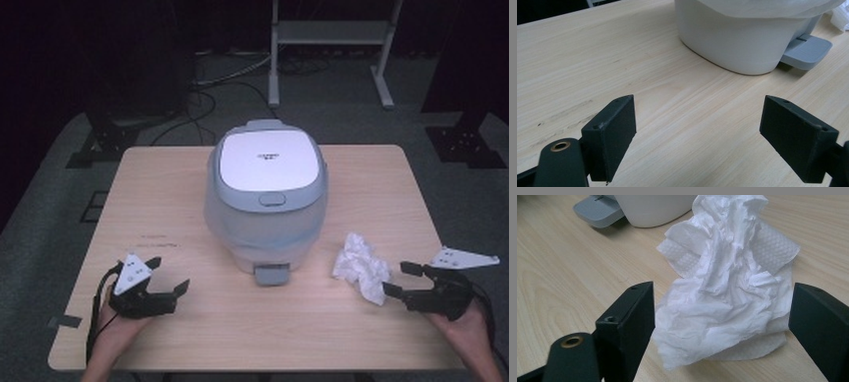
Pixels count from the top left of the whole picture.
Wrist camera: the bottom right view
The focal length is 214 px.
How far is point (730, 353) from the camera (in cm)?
14.8
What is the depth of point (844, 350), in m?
0.067
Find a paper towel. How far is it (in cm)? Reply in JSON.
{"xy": [724, 280], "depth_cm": 14.5}
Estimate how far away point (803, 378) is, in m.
0.136
